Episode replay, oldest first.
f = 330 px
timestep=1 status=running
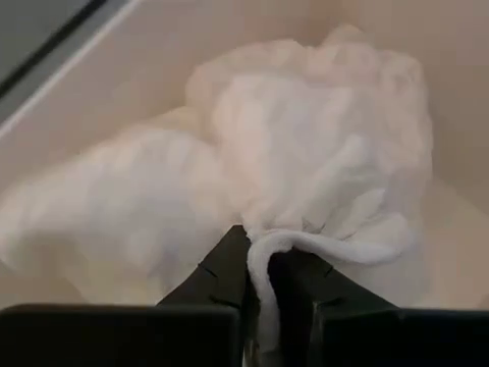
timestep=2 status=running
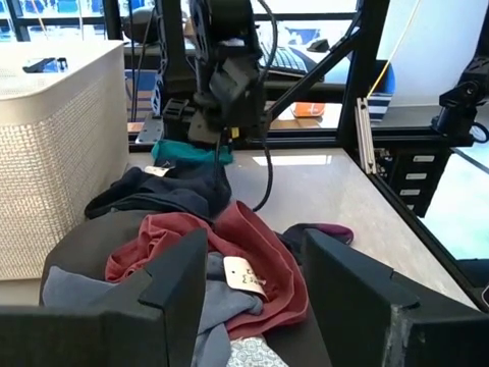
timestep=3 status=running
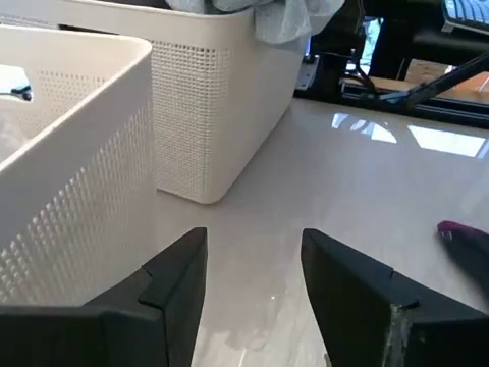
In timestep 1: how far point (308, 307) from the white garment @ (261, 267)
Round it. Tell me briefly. approx 2 cm
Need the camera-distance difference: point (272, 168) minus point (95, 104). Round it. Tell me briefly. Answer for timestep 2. It's 20 cm farther away.
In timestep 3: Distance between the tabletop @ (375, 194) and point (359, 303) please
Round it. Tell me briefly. Looks like 42 cm.
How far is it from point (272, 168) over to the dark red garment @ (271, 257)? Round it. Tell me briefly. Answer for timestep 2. Around 31 cm, point to point.
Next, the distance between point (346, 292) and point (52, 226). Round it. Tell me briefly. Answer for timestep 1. About 12 cm apart.
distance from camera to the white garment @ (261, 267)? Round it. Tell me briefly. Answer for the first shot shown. Somewhere near 8 cm.
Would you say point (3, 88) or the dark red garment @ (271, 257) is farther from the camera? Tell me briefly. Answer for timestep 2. The more distant is point (3, 88).
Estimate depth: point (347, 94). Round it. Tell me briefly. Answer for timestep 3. Estimated at 66 cm.
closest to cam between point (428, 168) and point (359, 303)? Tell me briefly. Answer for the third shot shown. Point (359, 303) is in front.
